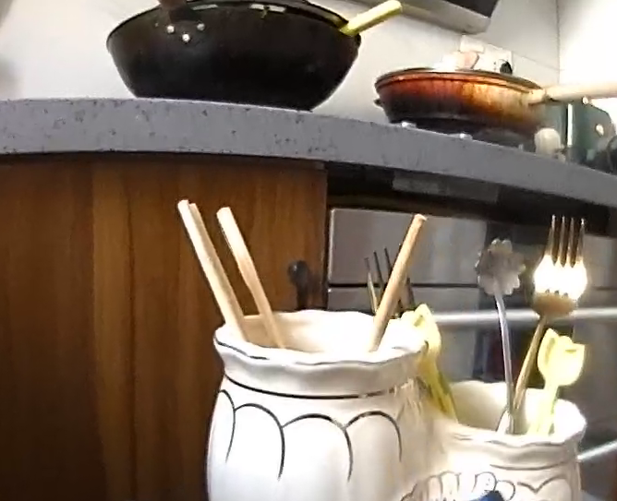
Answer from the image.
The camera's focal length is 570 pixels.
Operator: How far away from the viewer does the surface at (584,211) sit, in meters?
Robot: Its depth is about 0.815 meters.
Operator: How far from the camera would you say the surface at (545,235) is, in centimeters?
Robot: I'd say 69.0 centimeters.
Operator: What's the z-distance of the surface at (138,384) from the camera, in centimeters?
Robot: Its depth is about 46.8 centimeters.
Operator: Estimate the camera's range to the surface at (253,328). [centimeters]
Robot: 24.3 centimeters from the camera.
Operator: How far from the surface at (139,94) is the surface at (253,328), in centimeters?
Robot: Best guess: 61.4 centimeters.
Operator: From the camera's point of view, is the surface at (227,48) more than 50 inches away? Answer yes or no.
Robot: No.
